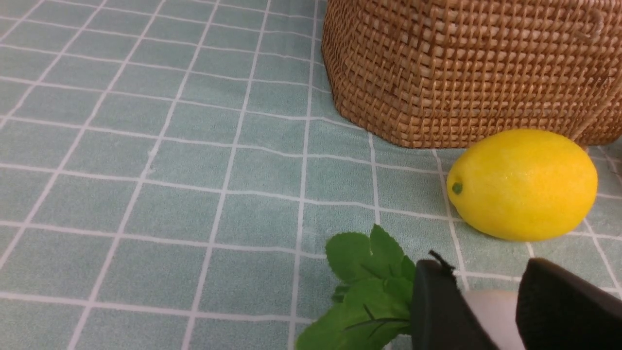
Operator: please estimate depth for the lemon at (522, 184)
(Unit: centimeters) Round it. Leave out the unit.
Robot: 23
Operator: From where this photo was taken, how far away is the surface at (252, 187) (centimeters)? Round it. Leave out the unit.
Robot: 27
Operator: From where the camera is, is the surface at (442, 255) the more distant one compared to the surface at (85, 313)?
Robot: Yes.
Operator: Can you see whether the surface at (587, 172) or the surface at (202, 103) is farther from the camera?
Robot: surface at (202, 103)
Operator: is the surface at (179, 283) further away than 50 cm from cam
Robot: No.
Operator: Distance from camera to the surface at (478, 277): does it exceed 40 cm?
Robot: No.
